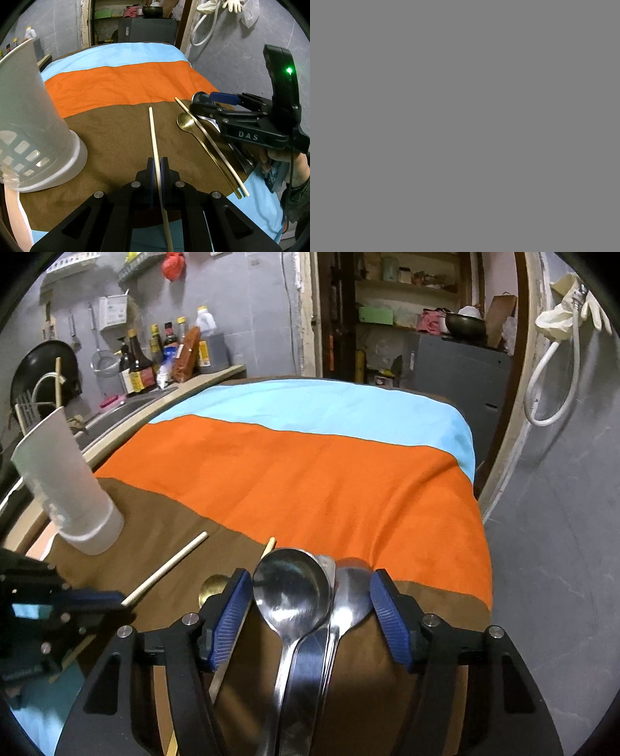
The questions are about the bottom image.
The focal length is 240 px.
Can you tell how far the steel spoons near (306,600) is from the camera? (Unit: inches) Roughly 4 inches.
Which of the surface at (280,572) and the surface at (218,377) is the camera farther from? The surface at (218,377).
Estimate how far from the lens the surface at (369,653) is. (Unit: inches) Roughly 4 inches.
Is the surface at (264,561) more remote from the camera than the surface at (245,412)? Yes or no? No.
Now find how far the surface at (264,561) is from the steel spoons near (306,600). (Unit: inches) Roughly 1 inch.
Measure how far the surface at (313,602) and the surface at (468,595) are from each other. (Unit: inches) Roughly 4 inches.
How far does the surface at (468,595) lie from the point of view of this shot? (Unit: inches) Roughly 5 inches.
